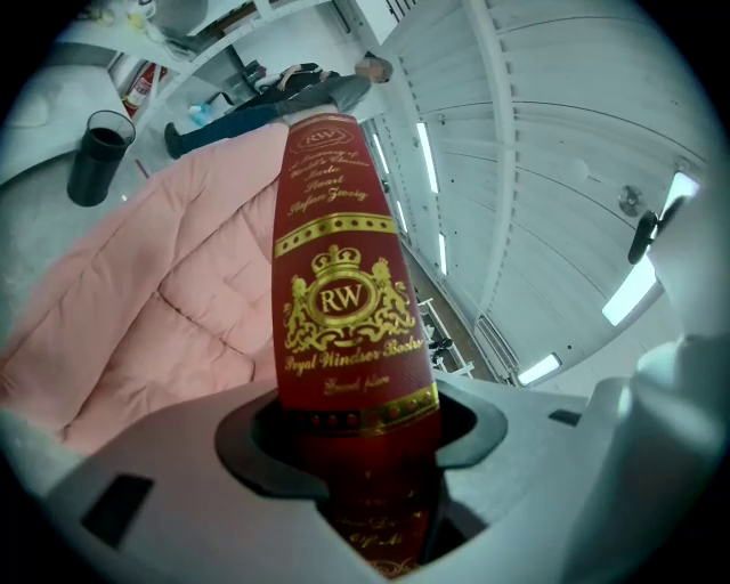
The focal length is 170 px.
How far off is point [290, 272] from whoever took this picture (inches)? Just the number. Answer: 3.1
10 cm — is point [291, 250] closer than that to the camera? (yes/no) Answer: Yes.
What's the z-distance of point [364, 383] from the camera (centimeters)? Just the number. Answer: 6.4
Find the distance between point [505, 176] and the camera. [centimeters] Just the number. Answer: 140.8
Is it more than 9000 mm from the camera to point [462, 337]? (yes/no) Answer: No.
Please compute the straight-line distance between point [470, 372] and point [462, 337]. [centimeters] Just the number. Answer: 95.6
